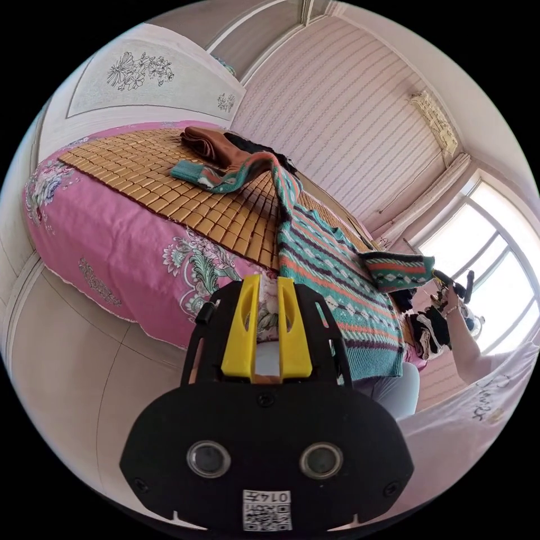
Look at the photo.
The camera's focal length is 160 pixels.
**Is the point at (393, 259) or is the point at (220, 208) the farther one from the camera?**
the point at (393, 259)

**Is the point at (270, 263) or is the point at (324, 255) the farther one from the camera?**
the point at (324, 255)

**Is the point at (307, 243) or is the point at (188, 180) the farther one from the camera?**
the point at (307, 243)

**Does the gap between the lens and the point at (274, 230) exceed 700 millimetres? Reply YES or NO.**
NO

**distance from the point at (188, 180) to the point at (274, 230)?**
241 millimetres

